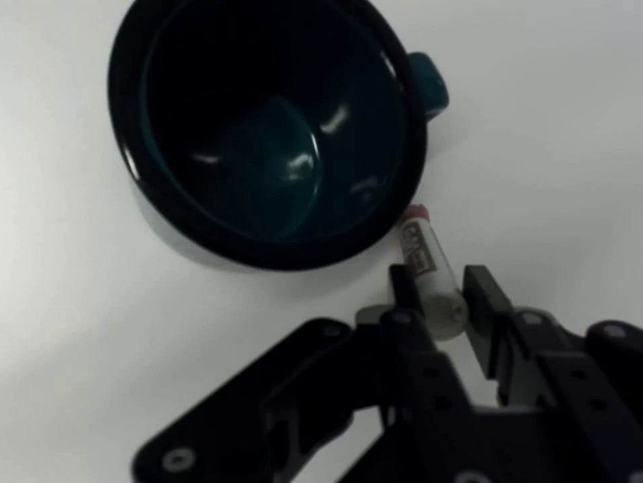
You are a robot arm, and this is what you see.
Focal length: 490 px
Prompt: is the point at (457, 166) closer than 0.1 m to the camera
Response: no

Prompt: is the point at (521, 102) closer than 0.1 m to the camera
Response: no

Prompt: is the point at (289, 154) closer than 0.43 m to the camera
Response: yes

